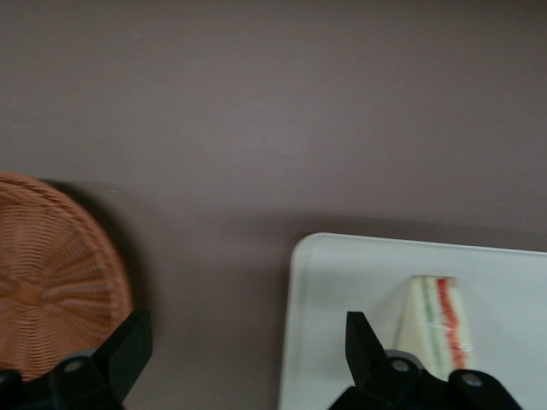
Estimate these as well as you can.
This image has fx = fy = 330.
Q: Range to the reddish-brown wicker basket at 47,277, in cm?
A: 39.6 centimetres
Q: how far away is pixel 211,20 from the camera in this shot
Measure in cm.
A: 37.0 centimetres
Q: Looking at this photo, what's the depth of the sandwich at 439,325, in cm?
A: 33.9 centimetres
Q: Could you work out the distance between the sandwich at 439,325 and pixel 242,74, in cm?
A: 34.3 centimetres
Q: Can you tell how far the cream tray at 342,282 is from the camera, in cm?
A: 38.7 centimetres
